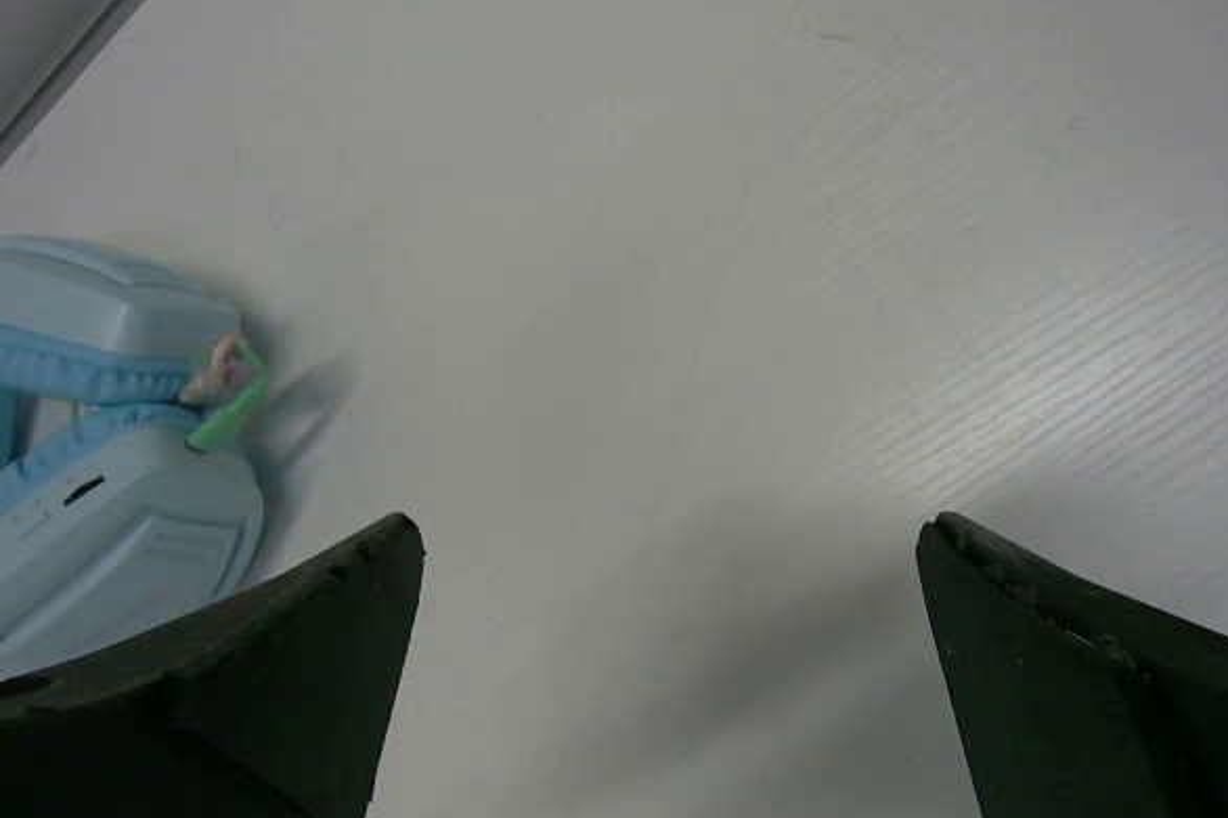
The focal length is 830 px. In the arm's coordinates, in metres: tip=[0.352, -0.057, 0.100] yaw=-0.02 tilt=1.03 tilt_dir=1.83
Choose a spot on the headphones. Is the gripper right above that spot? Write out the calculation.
Headphones: pixel (133, 508)
Where the gripper would land: (825, 524)
Gap right in the picture ≈ -0.216 m
Gap up in the picture ≈ 0.006 m
Picture right, in the arm's axes = (cos(yaw), sin(yaw)) = (cos(-0.02), sin(-0.02)) = (1.000, -0.020)
Picture up, in the arm's axes = (-sin(yaw), cos(yaw)) = (0.020, 1.000)
Move = gap right · picture right + gap up · picture up = -0.216 · (1.000, -0.020) + 0.006 · (0.020, 1.000) = (-0.216, 0.010) m
New position = tip + move = (0.352, -0.057) + (-0.216, 0.010) = (0.136, -0.047) m
Distance to move = √((-0.216)² + 0.010²) = 0.216 m
Lined up (within 0.02 m)? 0.216 ≥ 0.02, so no
